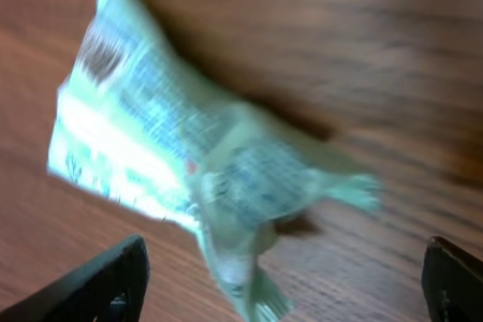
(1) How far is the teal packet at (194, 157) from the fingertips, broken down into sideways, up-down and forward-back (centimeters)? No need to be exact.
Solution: Left by 3cm, then up by 1cm, then forward by 3cm.
